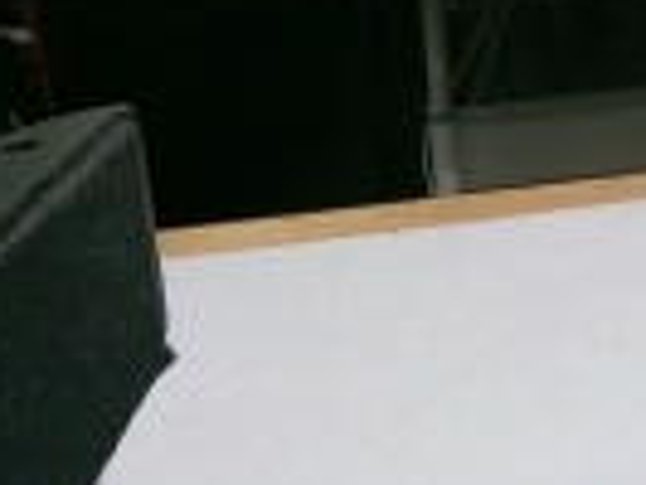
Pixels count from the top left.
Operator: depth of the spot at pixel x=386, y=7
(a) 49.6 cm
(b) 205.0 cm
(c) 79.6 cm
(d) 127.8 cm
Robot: b
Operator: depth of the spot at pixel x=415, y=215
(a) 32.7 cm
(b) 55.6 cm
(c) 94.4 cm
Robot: b
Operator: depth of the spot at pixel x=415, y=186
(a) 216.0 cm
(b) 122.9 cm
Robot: a
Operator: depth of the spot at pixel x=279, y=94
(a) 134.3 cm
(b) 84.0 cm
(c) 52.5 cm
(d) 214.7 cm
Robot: d
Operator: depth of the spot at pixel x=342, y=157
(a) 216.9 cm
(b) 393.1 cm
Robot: a
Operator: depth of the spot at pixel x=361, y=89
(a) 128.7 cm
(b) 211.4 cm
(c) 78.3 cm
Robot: b
